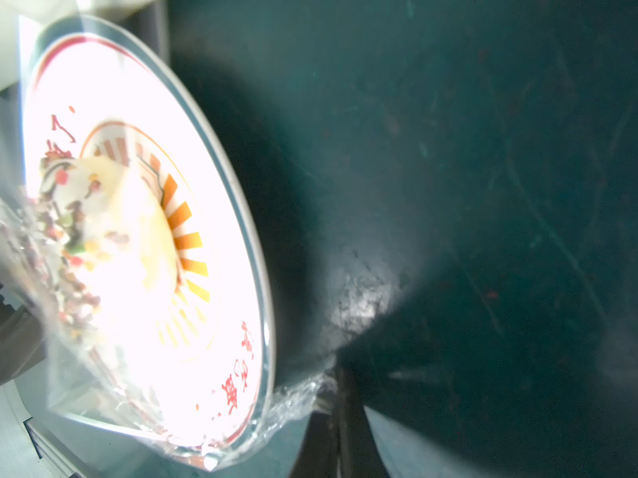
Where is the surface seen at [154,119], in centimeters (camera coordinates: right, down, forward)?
(-5.6, -3.8, 9.3)

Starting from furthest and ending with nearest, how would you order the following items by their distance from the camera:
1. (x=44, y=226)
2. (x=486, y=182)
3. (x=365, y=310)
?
(x=44, y=226) → (x=365, y=310) → (x=486, y=182)

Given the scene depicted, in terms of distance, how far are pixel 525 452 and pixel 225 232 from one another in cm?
10.0

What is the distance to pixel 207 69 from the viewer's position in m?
0.09

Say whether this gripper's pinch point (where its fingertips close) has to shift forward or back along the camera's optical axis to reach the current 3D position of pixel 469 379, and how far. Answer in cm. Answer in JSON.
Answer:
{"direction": "back", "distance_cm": 2.5}

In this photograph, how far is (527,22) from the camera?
48mm

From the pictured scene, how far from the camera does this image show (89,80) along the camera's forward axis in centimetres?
11.0

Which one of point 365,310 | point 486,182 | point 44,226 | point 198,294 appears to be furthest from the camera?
point 44,226

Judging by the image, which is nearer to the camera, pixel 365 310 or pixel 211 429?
pixel 365 310

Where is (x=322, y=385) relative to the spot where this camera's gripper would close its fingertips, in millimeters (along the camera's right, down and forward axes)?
(-6, -2, 1)

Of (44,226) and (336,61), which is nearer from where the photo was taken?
(336,61)

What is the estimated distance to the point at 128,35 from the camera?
0.288 feet

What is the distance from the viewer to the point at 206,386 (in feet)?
0.40

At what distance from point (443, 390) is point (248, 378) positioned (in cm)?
6.6

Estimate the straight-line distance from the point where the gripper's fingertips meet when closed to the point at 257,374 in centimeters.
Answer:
3.0

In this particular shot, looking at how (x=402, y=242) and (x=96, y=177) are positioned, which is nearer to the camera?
(x=402, y=242)

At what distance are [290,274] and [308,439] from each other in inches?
1.74

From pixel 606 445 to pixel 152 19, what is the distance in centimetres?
17.4

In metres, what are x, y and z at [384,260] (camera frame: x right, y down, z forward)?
(0.018, 0.006, 0.073)

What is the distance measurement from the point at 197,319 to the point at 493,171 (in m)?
0.11

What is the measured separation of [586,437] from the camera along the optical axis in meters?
0.06

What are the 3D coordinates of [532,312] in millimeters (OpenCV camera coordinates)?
(48, 15, 58)

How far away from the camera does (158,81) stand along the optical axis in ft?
0.28

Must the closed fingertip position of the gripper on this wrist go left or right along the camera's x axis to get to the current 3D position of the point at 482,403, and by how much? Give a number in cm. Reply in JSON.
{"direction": "right", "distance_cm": 3.5}

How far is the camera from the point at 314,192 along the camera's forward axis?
7.9 centimetres

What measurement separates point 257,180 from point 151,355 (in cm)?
10.8

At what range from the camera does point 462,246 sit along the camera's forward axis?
62 mm
